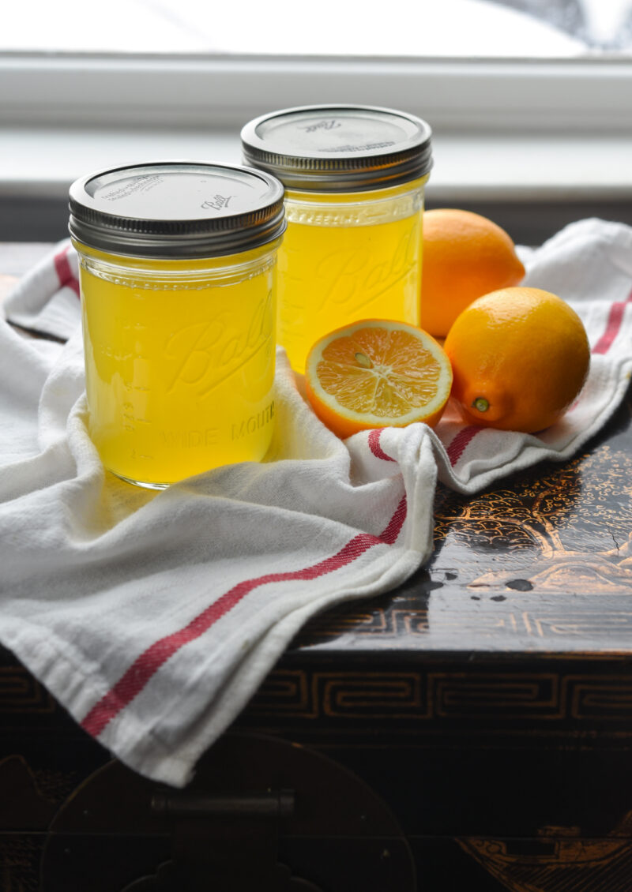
The longest visible dimension of the silver metal jar lid @ (176,208) is 8.9 cm.
In camera coordinates, the silver metal jar lid @ (176,208) has a depth of 60.4 cm.
The whole lemon @ (517,358) has a width of 6.8 cm.
Based on the photo, the length of the glass mason jar @ (177,314) is estimated at 13.6 cm.
The distance from the camera to the whole lemon @ (517,358) comes out to 68.0 cm.
Measured across, the yellow citrus fruit @ (377,376) comes to 6.9 cm.
